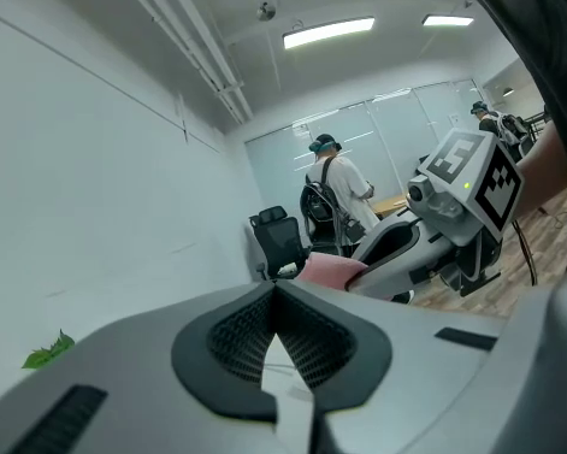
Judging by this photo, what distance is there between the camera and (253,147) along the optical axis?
2842 mm

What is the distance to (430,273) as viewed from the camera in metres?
0.140

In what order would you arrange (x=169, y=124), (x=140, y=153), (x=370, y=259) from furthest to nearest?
(x=169, y=124)
(x=140, y=153)
(x=370, y=259)

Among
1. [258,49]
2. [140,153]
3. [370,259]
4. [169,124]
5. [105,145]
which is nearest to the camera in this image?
[370,259]

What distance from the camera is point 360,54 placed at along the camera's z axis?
2363mm

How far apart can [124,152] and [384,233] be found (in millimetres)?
1222

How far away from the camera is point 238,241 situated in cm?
219.7

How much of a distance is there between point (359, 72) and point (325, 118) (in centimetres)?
118.3

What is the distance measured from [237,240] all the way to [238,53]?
285.8 centimetres

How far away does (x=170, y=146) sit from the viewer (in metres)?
1.213

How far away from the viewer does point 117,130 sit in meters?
0.694

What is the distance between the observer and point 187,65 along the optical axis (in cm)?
173.7

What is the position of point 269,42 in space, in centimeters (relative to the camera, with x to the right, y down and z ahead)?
(-14.0, -215.1, 147.1)

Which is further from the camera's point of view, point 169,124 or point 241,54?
point 241,54

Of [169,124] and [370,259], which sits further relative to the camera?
[169,124]

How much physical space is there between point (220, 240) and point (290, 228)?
0.857m

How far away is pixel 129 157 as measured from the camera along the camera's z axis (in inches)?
30.93

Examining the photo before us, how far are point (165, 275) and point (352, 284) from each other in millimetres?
1068

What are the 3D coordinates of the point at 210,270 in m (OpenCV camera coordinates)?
(-0.584, 0.363, 1.405)

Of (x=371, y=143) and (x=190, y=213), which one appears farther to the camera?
(x=371, y=143)

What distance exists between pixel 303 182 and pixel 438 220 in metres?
2.834

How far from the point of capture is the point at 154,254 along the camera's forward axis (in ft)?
2.870

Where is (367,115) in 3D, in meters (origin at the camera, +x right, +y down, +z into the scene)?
(1.494, -1.871, 2.611)
